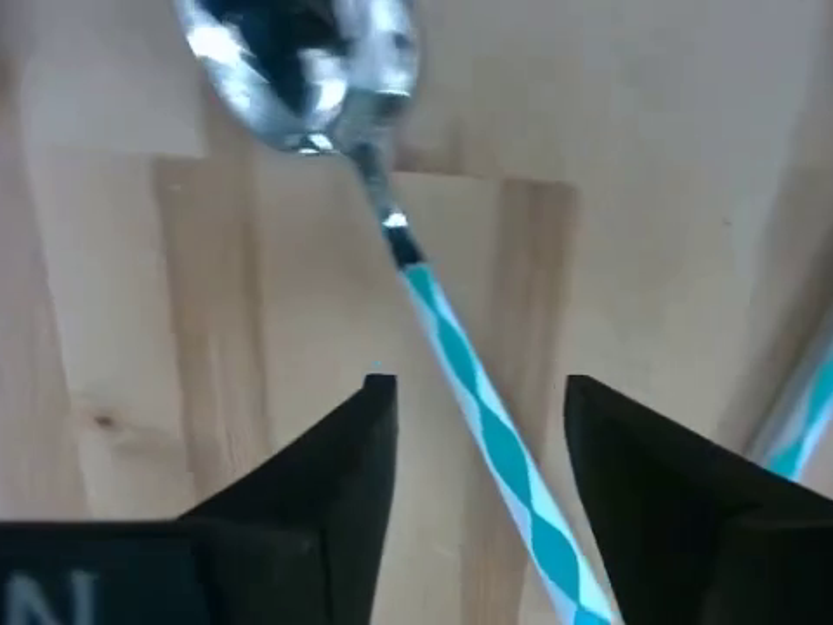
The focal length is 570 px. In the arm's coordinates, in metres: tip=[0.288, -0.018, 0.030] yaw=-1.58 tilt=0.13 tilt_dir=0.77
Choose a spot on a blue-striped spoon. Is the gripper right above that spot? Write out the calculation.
Blue-striped spoon: at (453, 355)
Going straight down, the gripper lands at: (495, 344)
Error right in the picture ≈ -0.010 m
Error up in the picture ≈ 0.001 m
Picture right, in the arm's axes = (cos(yaw), sin(yaw)) = (cos(-1.58), sin(-1.58)) = (-0.009, -1.000)
Picture up, in the arm's axes = (-sin(yaw), cos(yaw)) = (1.000, -0.009)
Move = error right × picture right + error up × picture up = -0.010 × (-0.009, -1.000) + 0.001 × (1.000, -0.009) = (0.001, 0.010) m
Target = tip + move = (0.288, -0.018) + (0.001, 0.010) = (0.289, -0.008) m
Distance to move = √(0.001² + 0.010²) = 0.010 m
Lined up (within 0.02 m)? 0.010 < 0.02, so yes
